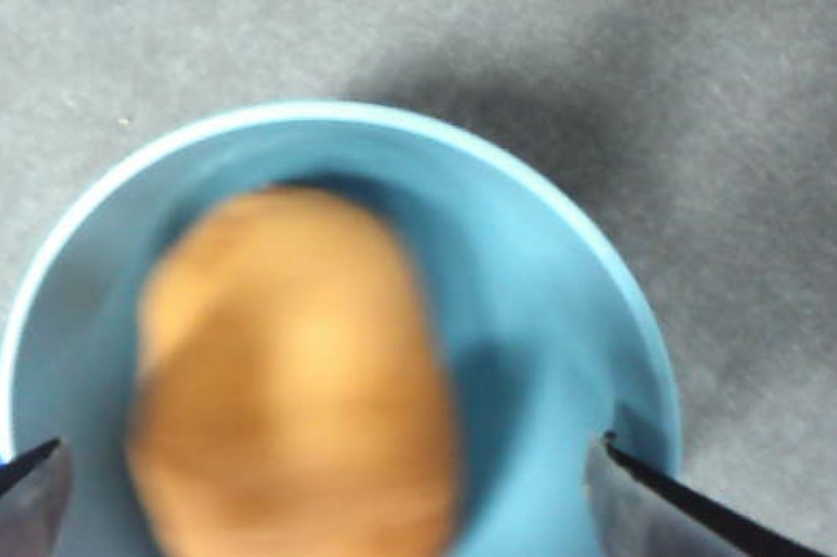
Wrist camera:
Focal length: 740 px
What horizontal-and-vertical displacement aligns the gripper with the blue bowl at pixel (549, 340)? Right 45 millimetres and up 10 millimetres
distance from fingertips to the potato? 9 millimetres
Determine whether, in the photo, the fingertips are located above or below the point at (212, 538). Above
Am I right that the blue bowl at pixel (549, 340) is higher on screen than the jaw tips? Yes
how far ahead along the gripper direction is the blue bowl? 31 millimetres
